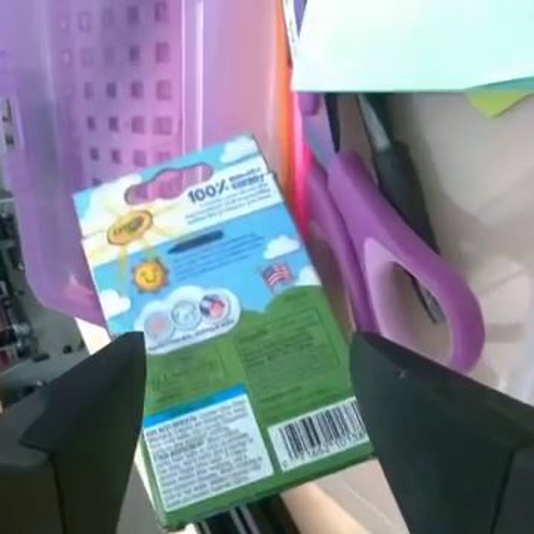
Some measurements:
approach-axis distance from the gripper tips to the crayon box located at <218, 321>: 3.7cm.
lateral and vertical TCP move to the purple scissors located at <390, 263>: Right: 4.5cm / up: 0.9cm.
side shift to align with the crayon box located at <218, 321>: Left: 0.7cm.
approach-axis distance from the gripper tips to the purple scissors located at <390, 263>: 4.0cm.
